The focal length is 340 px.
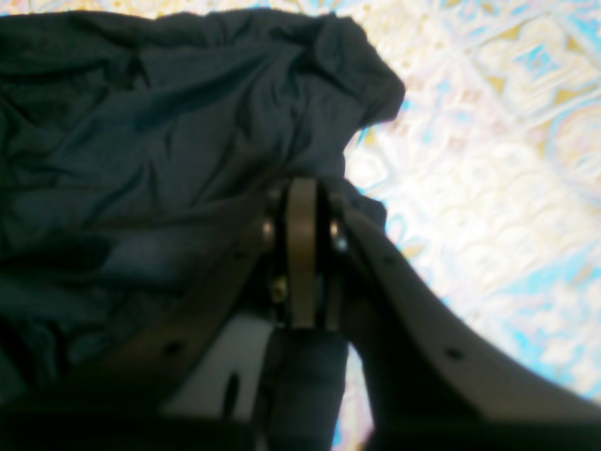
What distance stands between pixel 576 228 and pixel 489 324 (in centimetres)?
8.5

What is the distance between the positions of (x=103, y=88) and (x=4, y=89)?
107 millimetres

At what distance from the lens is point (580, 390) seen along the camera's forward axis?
18.3cm

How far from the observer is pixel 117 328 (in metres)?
0.210

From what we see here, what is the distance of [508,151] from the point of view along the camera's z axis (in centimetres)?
23.5

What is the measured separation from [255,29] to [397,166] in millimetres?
166

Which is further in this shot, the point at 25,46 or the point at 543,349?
the point at 25,46

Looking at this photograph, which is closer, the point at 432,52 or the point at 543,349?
the point at 543,349

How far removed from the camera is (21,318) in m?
0.236

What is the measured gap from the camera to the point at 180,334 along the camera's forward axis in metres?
0.061

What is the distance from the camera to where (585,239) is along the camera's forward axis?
0.208 m

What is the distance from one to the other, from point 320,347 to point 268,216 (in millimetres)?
119

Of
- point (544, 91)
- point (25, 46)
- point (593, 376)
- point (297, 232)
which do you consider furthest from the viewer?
point (25, 46)

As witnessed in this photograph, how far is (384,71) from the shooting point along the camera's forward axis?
9.79 inches

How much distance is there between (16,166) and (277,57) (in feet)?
0.760

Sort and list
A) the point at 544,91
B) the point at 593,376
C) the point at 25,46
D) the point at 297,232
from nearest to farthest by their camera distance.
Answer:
1. the point at 297,232
2. the point at 593,376
3. the point at 544,91
4. the point at 25,46

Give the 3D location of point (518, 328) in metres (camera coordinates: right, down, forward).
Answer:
(0.130, 0.061, 0.198)

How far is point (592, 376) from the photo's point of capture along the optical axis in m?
0.184

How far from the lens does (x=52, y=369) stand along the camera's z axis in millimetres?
206

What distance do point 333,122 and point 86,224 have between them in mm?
198

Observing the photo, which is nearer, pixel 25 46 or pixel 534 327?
pixel 534 327

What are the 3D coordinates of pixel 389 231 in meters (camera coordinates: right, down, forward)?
(0.060, 0.004, 0.229)

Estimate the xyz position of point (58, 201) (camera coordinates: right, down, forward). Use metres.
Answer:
(-0.185, -0.018, 0.268)
